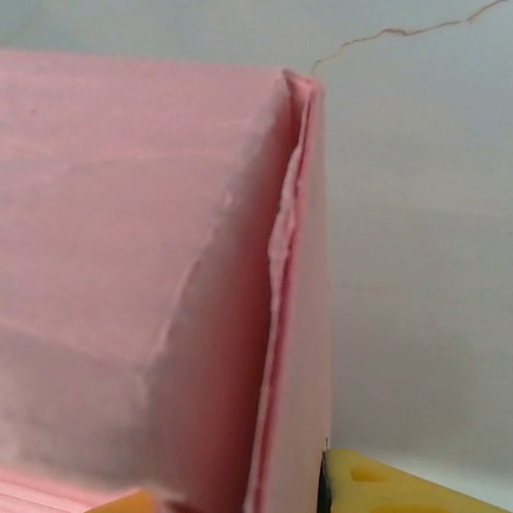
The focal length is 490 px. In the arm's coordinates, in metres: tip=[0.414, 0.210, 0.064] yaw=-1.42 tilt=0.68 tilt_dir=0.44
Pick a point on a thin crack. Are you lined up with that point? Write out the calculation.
Thin crack: pixel (448, 23)
Where the gripper would land if lowered vertically: (338, 445)
Offset right in the picture ≈ 0.037 m
Offset up in the picture ≈ 0.128 m
Picture right, in the arm's axes = (cos(yaw), sin(yaw)) = (cos(-1.42), sin(-1.42)) = (0.150, -0.989)
Picture up, in the arm's axes = (-sin(yaw), cos(yaw)) = (0.989, 0.150)
Move = offset right * picture right + offset up * picture up = 0.037 * (0.150, -0.989) + 0.128 * (0.989, 0.150) = (0.132, -0.017) m
Target = tip + move = (0.414, 0.210) + (0.132, -0.017) = (0.546, 0.193) m
Distance to move = sqrt(0.132^2 + (-0.017)^2) = 0.133 m
Lined up (within 0.02 m)? 0.133 >= 0.02, so no
